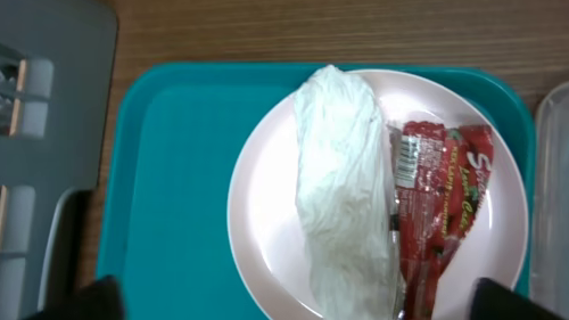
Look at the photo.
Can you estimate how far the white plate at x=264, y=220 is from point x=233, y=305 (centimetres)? Looks like 7.4 centimetres.
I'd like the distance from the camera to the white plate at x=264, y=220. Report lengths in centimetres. Estimated at 25.8 centimetres.
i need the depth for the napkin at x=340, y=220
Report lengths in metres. Roughly 0.234 metres.
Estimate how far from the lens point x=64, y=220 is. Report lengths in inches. About 12.3 inches.
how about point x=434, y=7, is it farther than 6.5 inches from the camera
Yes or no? yes
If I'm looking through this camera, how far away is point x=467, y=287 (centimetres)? About 21.8 centimetres from the camera.
